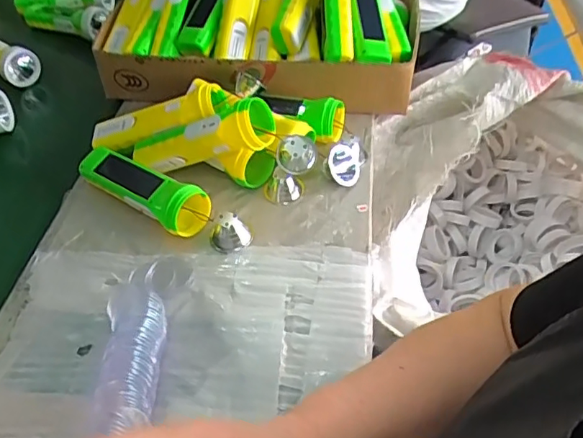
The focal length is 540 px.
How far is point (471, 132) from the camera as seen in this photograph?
25.42 inches

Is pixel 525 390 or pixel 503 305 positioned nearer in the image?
pixel 525 390

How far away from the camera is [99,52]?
57.1cm

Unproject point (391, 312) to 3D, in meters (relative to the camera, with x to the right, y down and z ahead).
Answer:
(0.105, 0.098, 0.567)

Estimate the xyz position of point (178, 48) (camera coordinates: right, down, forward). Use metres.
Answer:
(-0.118, -0.178, 0.562)

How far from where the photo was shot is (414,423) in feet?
1.049

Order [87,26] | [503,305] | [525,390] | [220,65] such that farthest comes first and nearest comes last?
[87,26], [220,65], [503,305], [525,390]

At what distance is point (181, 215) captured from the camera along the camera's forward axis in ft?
1.713

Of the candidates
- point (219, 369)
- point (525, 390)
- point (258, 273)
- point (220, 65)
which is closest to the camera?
point (525, 390)

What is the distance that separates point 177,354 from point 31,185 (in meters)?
0.330

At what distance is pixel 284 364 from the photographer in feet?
1.431

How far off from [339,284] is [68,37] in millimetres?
496

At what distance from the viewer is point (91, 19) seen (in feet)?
2.160

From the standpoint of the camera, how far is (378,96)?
61.0 centimetres

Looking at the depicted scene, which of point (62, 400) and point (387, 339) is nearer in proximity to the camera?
point (62, 400)

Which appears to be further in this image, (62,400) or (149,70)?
(149,70)

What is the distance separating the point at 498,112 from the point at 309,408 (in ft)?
1.602

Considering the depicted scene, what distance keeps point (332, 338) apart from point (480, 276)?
37.9 centimetres

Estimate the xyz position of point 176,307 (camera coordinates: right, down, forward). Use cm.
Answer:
(-10.1, 7.7, 47.1)

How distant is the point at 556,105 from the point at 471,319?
42.1 cm

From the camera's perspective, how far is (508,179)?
821 mm

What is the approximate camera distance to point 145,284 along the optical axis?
0.469 m

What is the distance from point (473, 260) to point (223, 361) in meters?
0.490
